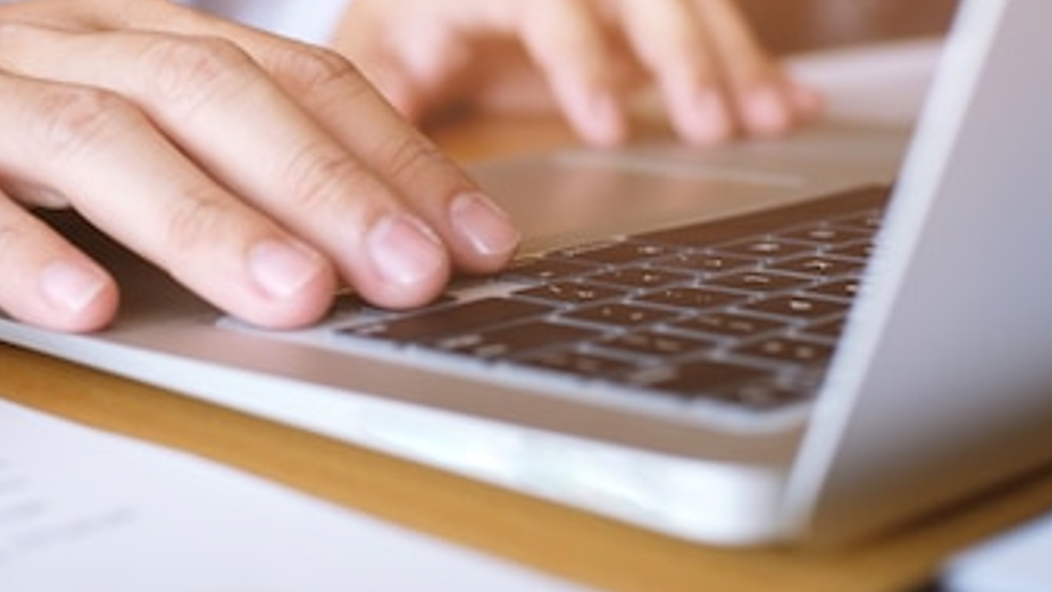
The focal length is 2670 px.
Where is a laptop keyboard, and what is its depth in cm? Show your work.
Position in the image: (668, 305)
Opposite edges: (342, 336), (856, 280)
Apparent size = √((856 - 342)² + (336 - 280)²) = 517 px
Physical size ≈ 11.0 cm
Depth = focal length · physical size / apparent size = 2670 · 11.0 / 517 = 56.8 cm
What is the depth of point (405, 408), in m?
0.509
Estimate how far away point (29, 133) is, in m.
0.603
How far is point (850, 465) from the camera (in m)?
0.458
